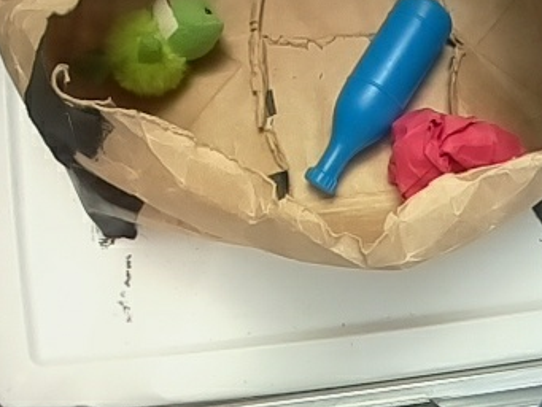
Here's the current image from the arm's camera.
est. distance the red paper at (449, 147) to the plain white plastic worktop at (305, 328) (millimeters): 118
est. distance point (218, 218) to point (212, 54) (millimeters): 158
est. distance point (453, 110) to point (326, 7) (millimeters): 93
est. distance point (197, 132) to point (367, 118) (millimeters): 93
the red paper at (449, 147) distance from lens (millimeters): 237
point (453, 110) distance from viewpoint (millimeters): 280
